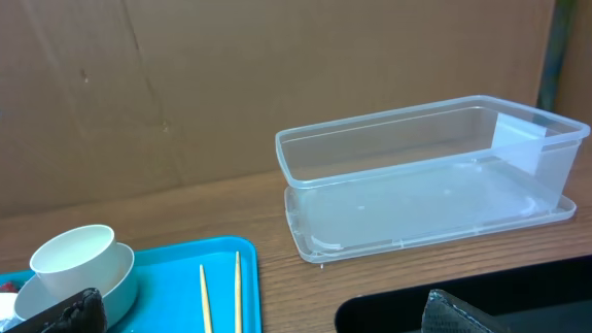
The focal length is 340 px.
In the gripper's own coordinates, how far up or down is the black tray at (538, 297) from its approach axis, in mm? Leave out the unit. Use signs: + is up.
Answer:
-129
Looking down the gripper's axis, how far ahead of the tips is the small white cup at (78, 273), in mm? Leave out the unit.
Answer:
171
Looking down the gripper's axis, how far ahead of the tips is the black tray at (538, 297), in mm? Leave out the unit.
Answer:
141
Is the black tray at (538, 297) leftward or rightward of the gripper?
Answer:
right
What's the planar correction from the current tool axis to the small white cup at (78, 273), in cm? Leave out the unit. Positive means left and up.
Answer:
17.1, -13.1
